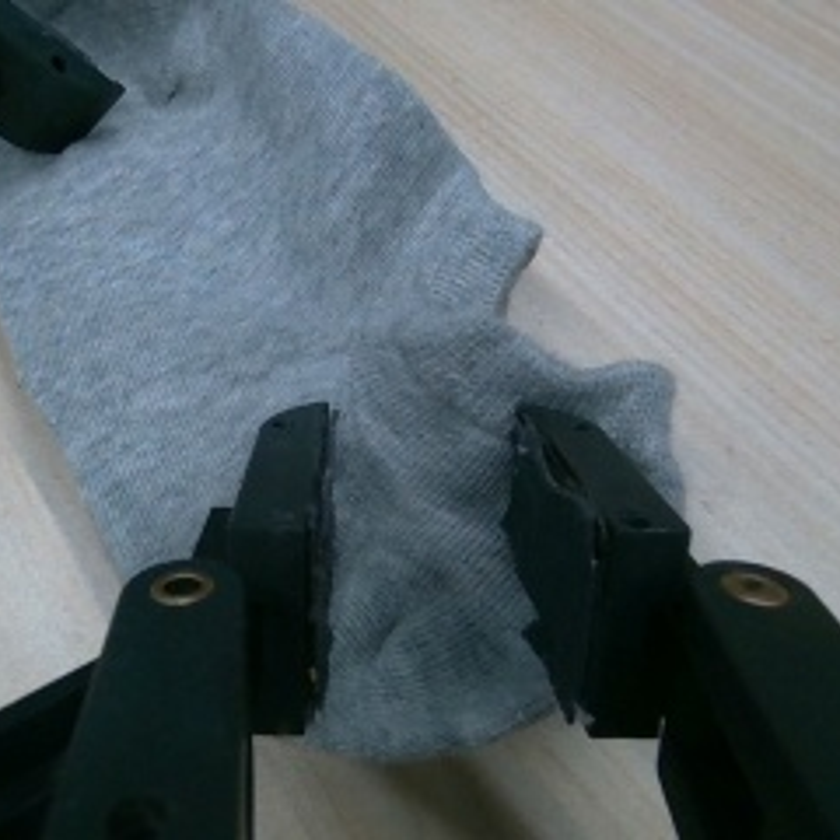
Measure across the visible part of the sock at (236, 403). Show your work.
Real size ≈ 6.9 cm
Edges: (98, 530), (478, 183)
Size in pixels = √((478 - 98)² + (530 - 183)²) = 515 px
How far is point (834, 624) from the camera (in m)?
0.06
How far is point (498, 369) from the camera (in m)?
0.10
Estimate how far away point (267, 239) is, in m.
0.12
